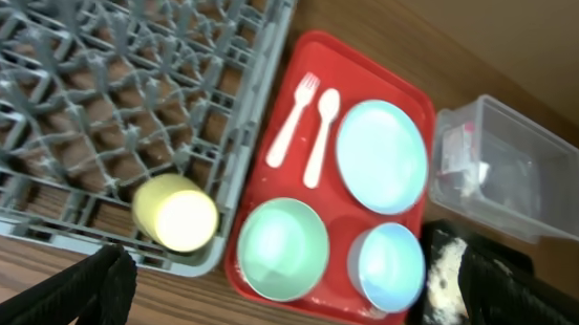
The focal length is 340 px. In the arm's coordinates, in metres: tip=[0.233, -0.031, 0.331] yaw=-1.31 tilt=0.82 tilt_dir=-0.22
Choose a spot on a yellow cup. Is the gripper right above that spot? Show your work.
Yellow cup: pixel (174, 210)
Going straight down, the gripper lands at: (174, 238)
Offset right in the image ~ -0.003 m
Offset up in the image ~ 0.025 m
Image right, in the arm's axes = (cos(yaw), sin(yaw)) = (cos(-1.31), sin(-1.31)) = (0.258, -0.966)
Image up, in the arm's axes = (-sin(yaw), cos(yaw)) = (0.966, 0.258)
Move = offset right * image right + offset up * image up = -0.003 * (0.258, -0.966) + 0.025 * (0.966, 0.258) = (0.023, 0.009) m
Goal = tip + move = (0.233, -0.031) + (0.023, 0.009) = (0.256, -0.022) m
Length of the move = sqrt(0.023**2 + 0.009**2) = 0.025 m
Lined up (within 0.02 m)? 0.025 >= 0.02, so no
